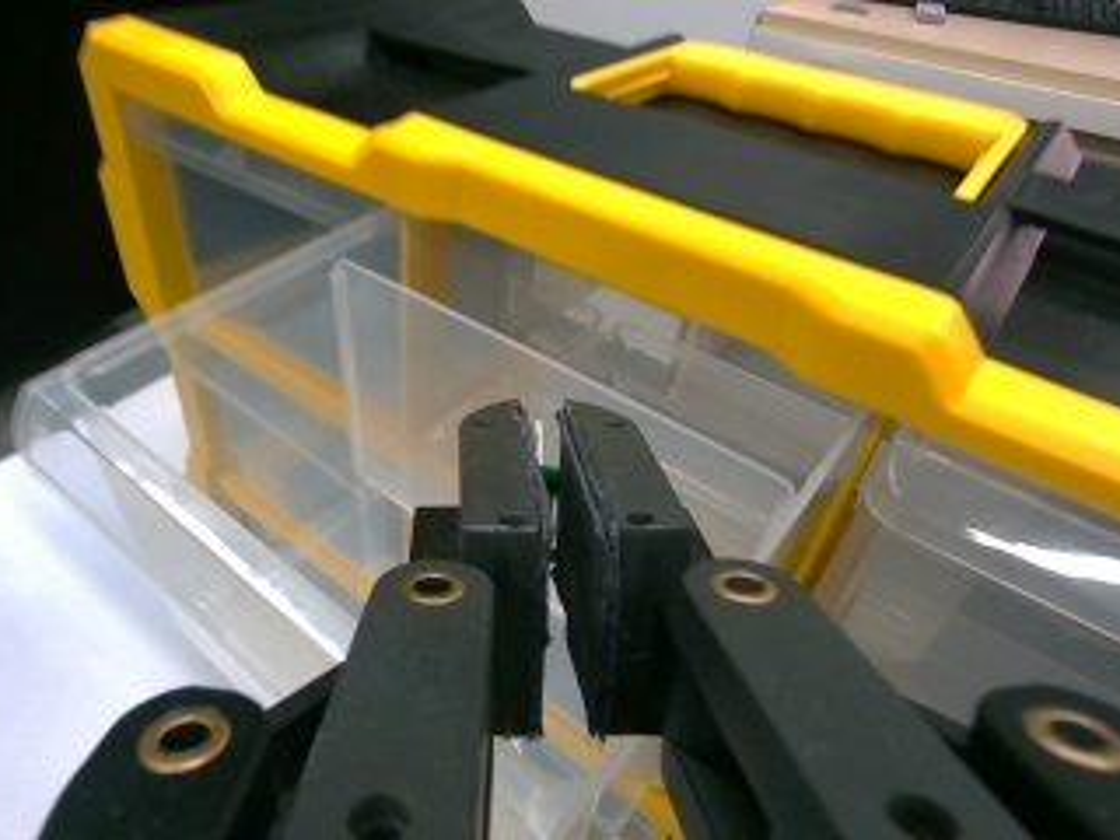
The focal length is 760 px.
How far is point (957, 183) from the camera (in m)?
0.21
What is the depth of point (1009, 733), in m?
0.06
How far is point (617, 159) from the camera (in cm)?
17.5
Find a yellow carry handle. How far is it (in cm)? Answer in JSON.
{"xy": [803, 96], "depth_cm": 23.6}
